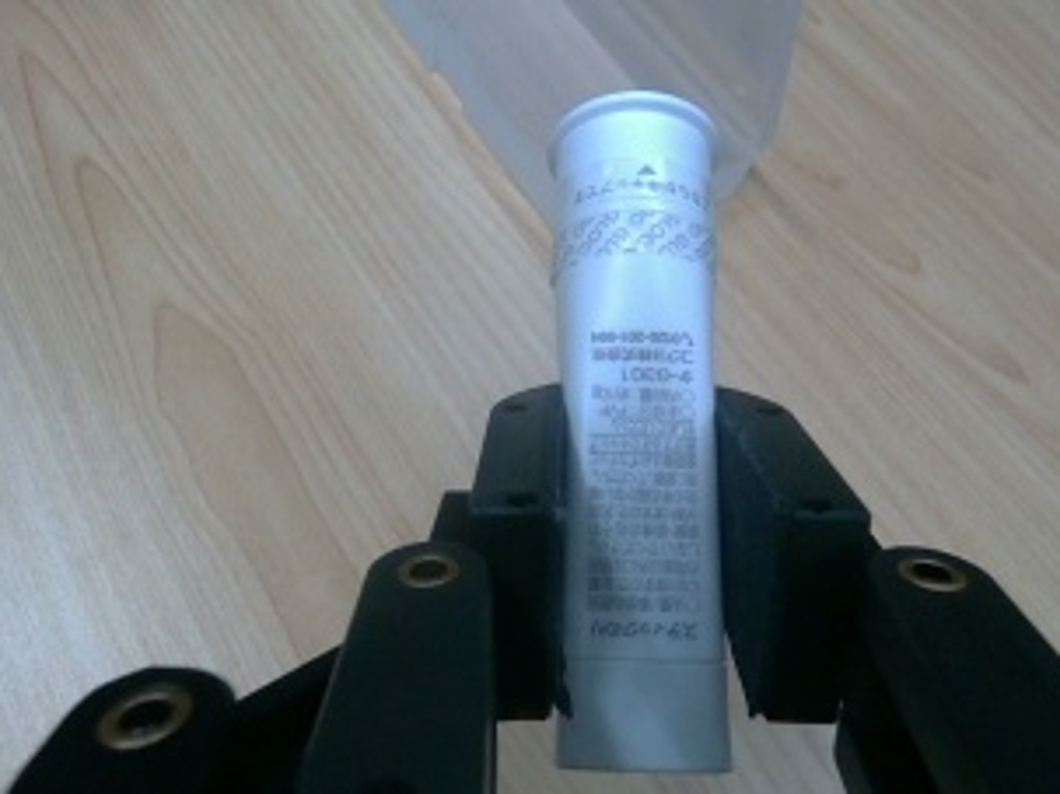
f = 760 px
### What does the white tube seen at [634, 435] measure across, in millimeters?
approximately 19 millimeters

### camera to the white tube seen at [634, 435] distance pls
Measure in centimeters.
approximately 9.5 centimeters

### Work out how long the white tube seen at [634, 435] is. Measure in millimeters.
approximately 93 millimeters

